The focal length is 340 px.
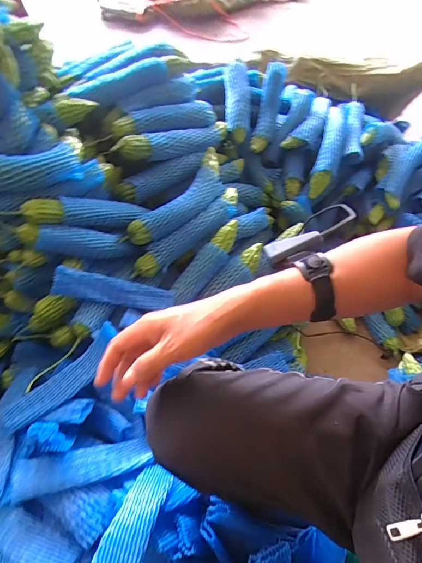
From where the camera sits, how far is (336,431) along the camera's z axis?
394 mm

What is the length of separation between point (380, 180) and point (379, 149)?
0.08 meters

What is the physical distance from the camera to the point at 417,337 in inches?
37.50

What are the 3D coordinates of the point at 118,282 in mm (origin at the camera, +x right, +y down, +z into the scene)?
(-187, 3, 697)

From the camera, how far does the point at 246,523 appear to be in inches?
20.89

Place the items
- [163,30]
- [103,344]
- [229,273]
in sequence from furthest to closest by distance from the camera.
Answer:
[163,30], [229,273], [103,344]

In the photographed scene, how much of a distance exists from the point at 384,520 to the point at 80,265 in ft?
2.03

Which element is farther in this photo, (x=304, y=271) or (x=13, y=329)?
(x=13, y=329)

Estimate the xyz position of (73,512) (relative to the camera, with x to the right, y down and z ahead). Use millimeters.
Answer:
(-199, 334, 497)

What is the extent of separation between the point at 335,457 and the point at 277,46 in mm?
1744

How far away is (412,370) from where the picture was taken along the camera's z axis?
794 millimetres

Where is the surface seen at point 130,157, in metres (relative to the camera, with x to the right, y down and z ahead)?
(-0.175, -0.269, 0.751)

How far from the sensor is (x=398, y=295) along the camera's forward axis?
412 mm

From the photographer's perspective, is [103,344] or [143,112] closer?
[103,344]

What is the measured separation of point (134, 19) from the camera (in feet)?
5.35

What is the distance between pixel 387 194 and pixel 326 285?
0.64 m

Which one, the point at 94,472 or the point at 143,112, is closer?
the point at 94,472

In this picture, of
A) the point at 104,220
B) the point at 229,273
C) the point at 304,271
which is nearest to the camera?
the point at 304,271

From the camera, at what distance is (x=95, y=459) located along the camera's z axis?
54.5 cm

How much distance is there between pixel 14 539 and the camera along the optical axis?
18.97 inches

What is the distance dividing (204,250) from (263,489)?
1.636ft

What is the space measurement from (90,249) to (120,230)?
7.9 centimetres

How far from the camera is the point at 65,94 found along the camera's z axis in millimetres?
717
